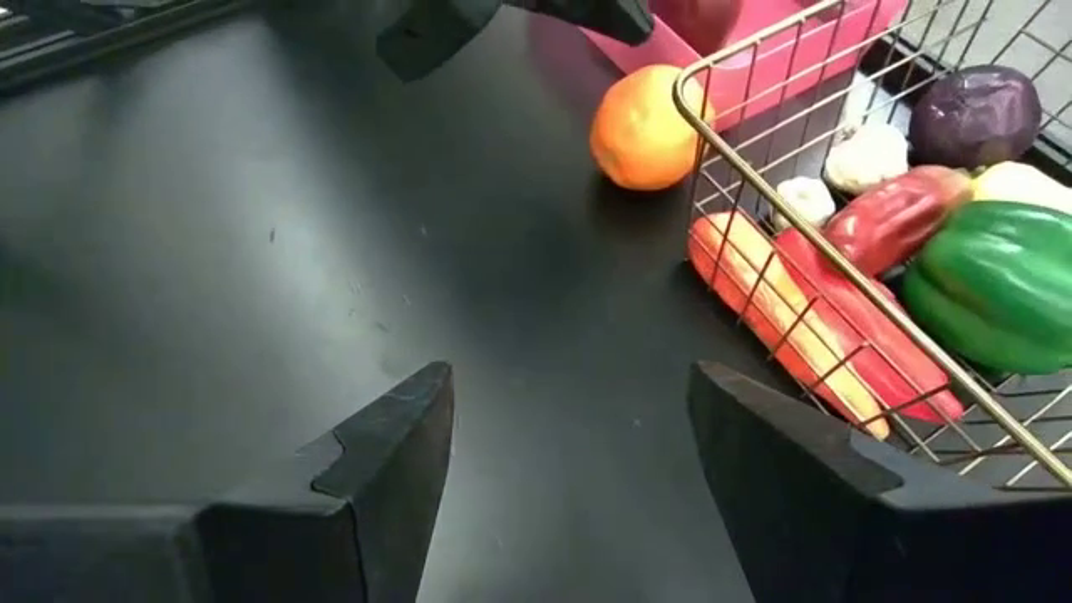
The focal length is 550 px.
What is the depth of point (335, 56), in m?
0.44
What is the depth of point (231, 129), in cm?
39.9
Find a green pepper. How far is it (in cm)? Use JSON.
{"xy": [989, 275], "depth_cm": 25.7}
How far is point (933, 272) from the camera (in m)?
0.28
